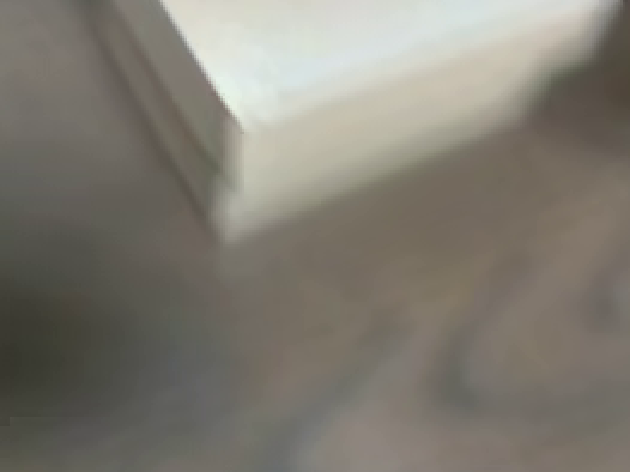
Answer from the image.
[request] Say the depth of point (58, 27).
[reply] about 41.2cm
[request] Tell me the distance from the viewpoint to point (324, 353).
[reply] about 35.7cm
[request] How much distance lies between point (238, 176) and point (554, 185), point to point?
[reply] about 19.0cm
[request] In this image, is point (449, 432) over 60cm away from the camera? (yes/no)
[reply] no
[request] what is distance of point (396, 379) to the camera
[reply] about 35.8cm
[request] camera to point (238, 176) distance pls
[reply] about 32.3cm
[request] So is point (420, 291) further from the camera than 20cm, would you say? (yes/no)
[reply] yes
[request] What distance is point (554, 185) from the camera at?
[reply] about 42.3cm
